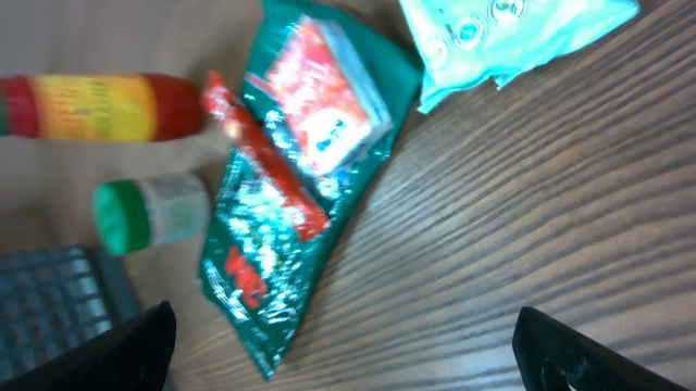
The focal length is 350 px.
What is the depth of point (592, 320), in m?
0.163
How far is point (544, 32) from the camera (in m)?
0.134
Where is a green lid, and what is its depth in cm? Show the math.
Position in the image: (120, 201)
Endpoints: (115, 181), (127, 252)
Size in the image = √((127 - 115)² + (252 - 181)²) = 72 px
Real size ≈ 6.1 cm
Distance from the camera = focal length · real size / size in the image = 350 · 6.1 / 72 = 29.7 cm
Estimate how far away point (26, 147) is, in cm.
69.9
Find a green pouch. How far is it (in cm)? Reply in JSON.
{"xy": [255, 244], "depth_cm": 29.4}
